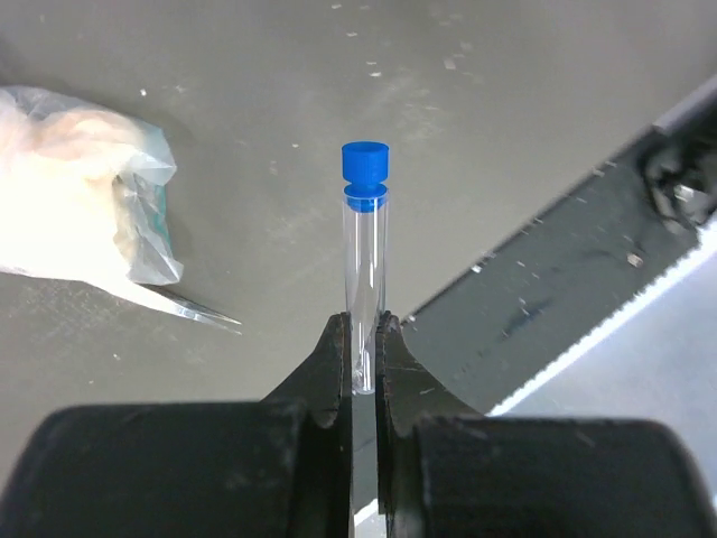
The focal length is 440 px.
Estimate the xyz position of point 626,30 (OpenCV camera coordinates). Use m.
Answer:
(0.154, -0.140, 0.253)

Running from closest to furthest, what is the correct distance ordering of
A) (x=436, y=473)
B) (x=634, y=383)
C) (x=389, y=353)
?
1. (x=436, y=473)
2. (x=389, y=353)
3. (x=634, y=383)

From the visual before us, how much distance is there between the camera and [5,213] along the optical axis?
7.12 inches

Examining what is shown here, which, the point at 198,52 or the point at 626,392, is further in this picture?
the point at 626,392

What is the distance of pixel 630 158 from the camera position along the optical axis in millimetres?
288

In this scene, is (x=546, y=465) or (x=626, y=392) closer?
(x=546, y=465)

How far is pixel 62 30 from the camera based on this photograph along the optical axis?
182 millimetres

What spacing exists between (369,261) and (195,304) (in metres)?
0.152

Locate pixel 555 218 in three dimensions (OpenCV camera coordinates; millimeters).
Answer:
(127, -34, 289)

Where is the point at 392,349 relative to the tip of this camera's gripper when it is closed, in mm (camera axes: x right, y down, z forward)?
(6, 0, -41)

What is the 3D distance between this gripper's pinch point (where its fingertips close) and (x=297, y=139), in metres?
0.121

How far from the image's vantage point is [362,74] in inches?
8.76

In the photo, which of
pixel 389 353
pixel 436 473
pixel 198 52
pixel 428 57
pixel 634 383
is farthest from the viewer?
pixel 634 383

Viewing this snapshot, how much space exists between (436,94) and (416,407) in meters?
0.204

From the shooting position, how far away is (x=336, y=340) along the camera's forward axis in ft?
0.380

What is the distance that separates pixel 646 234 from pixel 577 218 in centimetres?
6.5

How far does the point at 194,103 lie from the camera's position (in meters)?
0.206

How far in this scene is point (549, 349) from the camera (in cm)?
33.1

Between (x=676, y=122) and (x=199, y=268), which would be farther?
(x=676, y=122)

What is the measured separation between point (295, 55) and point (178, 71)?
55mm

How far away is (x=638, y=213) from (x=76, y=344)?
0.365 metres

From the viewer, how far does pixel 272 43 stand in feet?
0.675

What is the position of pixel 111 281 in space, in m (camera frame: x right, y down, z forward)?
(-0.122, 0.006, 0.209)

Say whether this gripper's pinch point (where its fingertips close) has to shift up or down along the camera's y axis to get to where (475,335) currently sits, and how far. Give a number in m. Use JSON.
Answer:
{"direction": "down", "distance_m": 0.027}

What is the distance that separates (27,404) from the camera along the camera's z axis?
241 mm

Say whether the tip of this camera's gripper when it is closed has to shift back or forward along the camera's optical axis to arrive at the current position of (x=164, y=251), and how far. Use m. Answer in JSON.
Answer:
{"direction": "forward", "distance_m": 0.062}

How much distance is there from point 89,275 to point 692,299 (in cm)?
43.0
